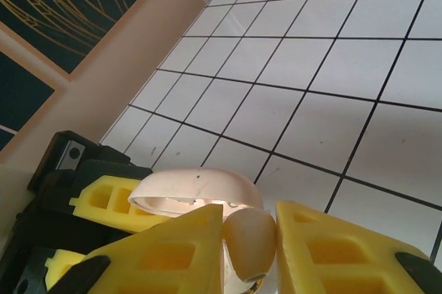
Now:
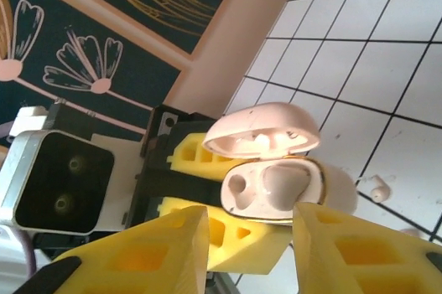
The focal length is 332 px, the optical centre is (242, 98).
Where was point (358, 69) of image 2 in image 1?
[244, 108]
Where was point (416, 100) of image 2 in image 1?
[292, 140]
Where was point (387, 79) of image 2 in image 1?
[268, 120]
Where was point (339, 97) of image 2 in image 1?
[224, 133]
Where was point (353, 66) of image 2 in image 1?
[239, 105]
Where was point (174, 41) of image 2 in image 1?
[52, 56]
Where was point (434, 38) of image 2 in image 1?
[309, 88]
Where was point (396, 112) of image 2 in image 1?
[274, 150]
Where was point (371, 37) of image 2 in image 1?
[257, 80]
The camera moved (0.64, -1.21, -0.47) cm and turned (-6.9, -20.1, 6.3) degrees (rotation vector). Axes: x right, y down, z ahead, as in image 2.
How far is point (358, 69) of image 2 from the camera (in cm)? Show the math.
In image 1: (244, 108)
Lens distortion: small
With the camera's turn undone = (244, 108) rotated by (6.9, 20.1, -6.3) degrees = (365, 60)
Disparity in y = 60 - 69 = -9 px, too small to triangulate
Depth: about 47.4 cm
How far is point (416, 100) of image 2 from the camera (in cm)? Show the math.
In image 1: (292, 140)
Lens distortion: small
With the camera's turn undone = (292, 140) rotated by (6.9, 20.1, -6.3) degrees = (425, 89)
Disparity in y = 89 - 100 = -11 px
Pixels from centre = 89 - 98 = -9 px
Depth = (focal length * move down - pixels from centre * move ahead) / disparity = (332 * (-1.21) - (-9) * (-0.47)) / (-11) = (-401.72 - 4.23) / (-11) = -405.95 / (-11) = 36.9 cm
